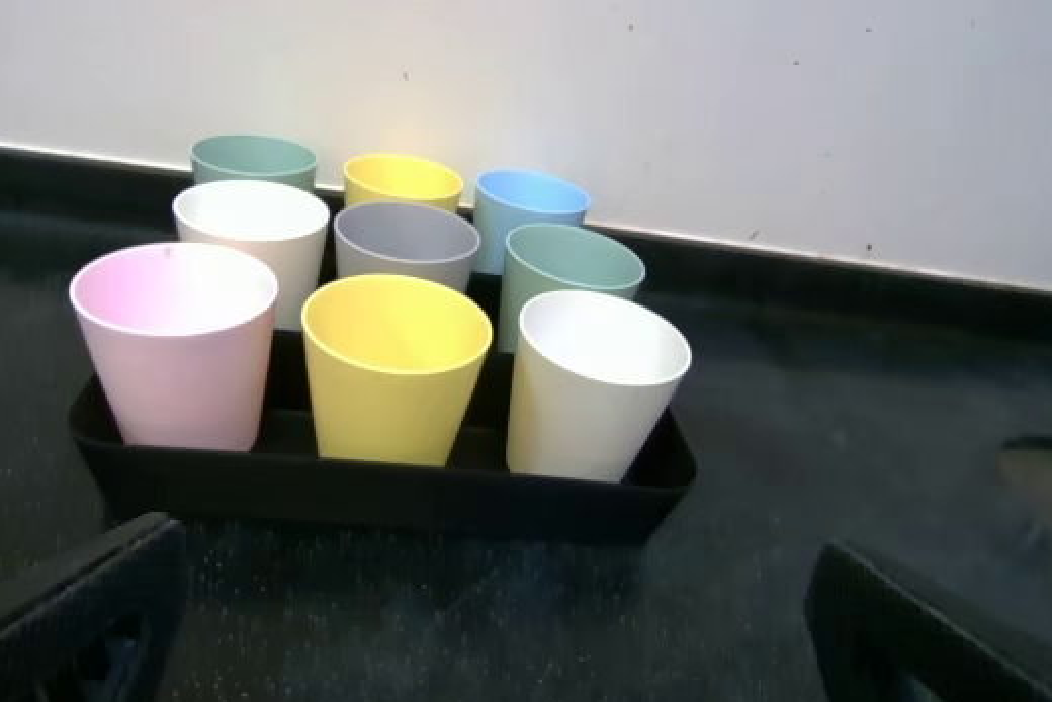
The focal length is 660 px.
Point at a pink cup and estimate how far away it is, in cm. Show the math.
Position in the image: (174, 300)
Edge pixels: (163, 443), (176, 244)
Span in pixels = sqrt((176 - 163)**2 + (443 - 244)**2) = 199 px
Actual span ~ 8.6 cm
Distance = focal length * actual span / span in pixels = 660 * 8.6 / 199 = 28.5 cm
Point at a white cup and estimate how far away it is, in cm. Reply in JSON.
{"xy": [587, 423], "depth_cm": 27.3}
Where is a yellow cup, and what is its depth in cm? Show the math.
Position in the image: (393, 326)
Edge pixels: (386, 459), (400, 276)
Span in pixels = sqrt((400 - 386)**2 + (459 - 276)**2) = 184 px
Actual span ~ 8.1 cm
Distance = focal length * actual span / span in pixels = 660 * 8.1 / 184 = 29.1 cm
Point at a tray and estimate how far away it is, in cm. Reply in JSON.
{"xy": [282, 484], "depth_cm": 27.1}
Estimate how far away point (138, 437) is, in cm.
27.2
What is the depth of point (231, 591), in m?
0.253
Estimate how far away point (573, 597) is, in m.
0.278
